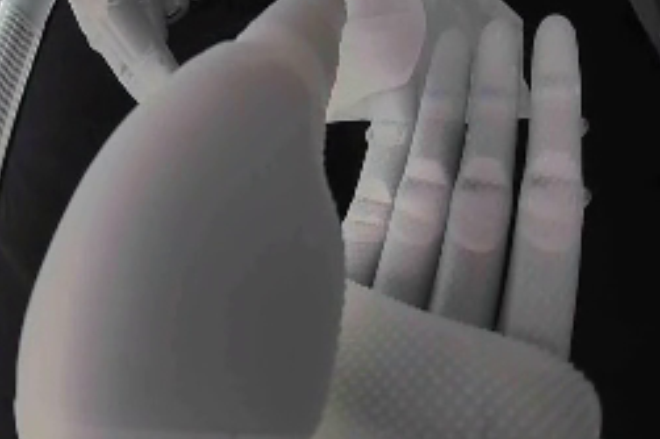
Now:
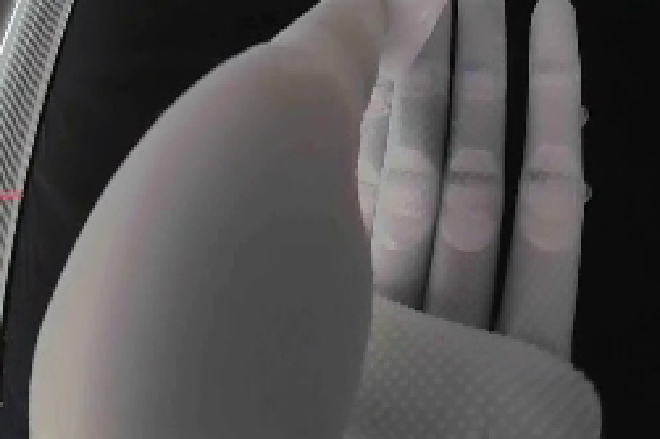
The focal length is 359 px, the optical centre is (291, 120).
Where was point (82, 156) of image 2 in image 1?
[41, 222]
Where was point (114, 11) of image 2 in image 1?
[73, 75]
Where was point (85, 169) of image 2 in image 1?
[44, 236]
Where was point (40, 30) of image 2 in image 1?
[0, 88]
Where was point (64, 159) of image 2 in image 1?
[23, 223]
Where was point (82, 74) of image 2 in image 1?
[41, 137]
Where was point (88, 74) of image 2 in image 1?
[47, 138]
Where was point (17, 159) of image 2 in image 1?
out of view
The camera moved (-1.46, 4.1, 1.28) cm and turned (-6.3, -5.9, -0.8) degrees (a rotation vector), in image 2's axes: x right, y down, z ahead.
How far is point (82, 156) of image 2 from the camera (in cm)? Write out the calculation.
Match in image 1: (41, 222)
Lens distortion: too large to triangulate
Depth by eye ≈ 94.7 cm
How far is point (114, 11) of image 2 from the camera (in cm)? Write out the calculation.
Match in image 1: (73, 75)
Lens distortion: too large to triangulate
Depth by eye ≈ 108.3 cm
